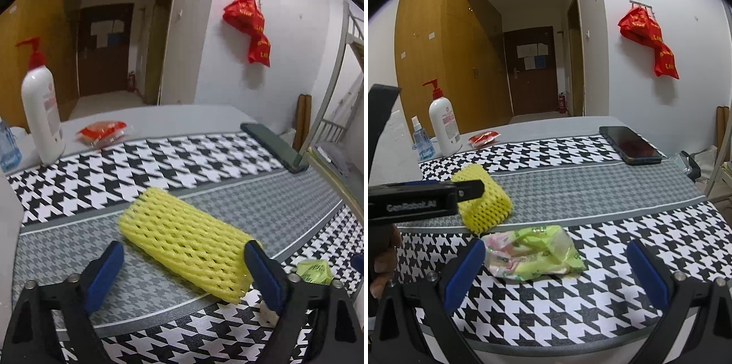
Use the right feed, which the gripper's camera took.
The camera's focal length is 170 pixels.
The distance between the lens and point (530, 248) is 12.5 centimetres.
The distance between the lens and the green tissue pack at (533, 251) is 12.5 centimetres.
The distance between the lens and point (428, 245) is 16.0 centimetres.
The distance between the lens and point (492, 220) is 17.6 centimetres.
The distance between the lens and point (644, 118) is 118.5 centimetres.
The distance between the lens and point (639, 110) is 115.3 centimetres.
